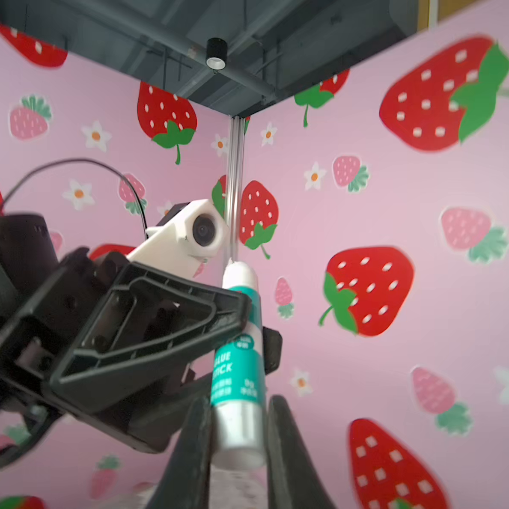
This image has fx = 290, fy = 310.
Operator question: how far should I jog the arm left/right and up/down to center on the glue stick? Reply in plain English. The end effector points straight at the glue stick after shifting 0.0 centimeters left and 0.9 centimeters up.
